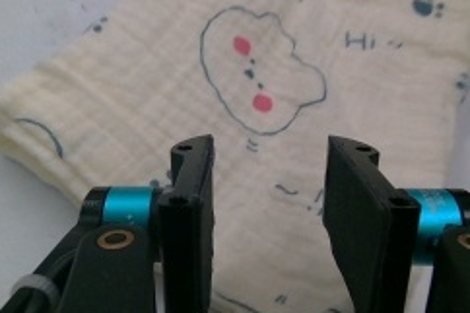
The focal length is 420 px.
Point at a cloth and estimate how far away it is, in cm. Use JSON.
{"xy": [302, 34], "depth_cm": 19.3}
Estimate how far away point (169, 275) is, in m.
0.074
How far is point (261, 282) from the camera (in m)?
0.130
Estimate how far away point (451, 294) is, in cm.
6.4
